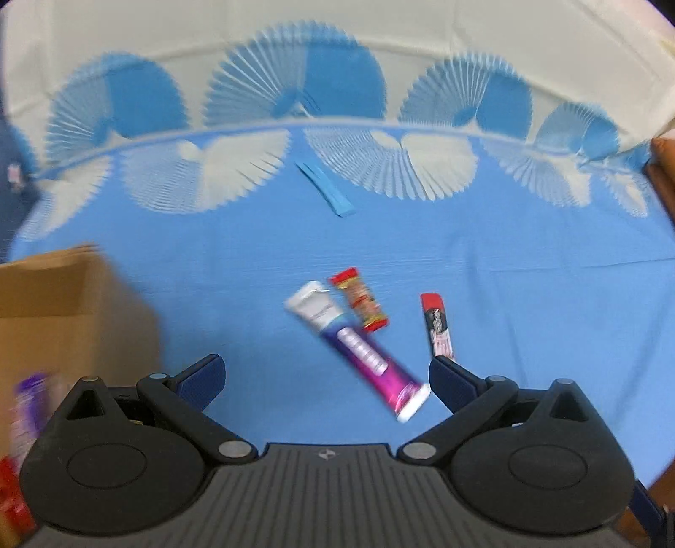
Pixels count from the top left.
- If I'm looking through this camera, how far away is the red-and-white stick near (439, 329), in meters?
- ~0.298 meters
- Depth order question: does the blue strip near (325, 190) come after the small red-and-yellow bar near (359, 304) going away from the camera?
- yes
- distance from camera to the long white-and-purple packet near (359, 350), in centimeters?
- ~28.1 centimeters
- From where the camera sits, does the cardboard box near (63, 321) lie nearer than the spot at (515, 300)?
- yes
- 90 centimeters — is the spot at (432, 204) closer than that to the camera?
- yes
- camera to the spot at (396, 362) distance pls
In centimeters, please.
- ~27.9 centimeters
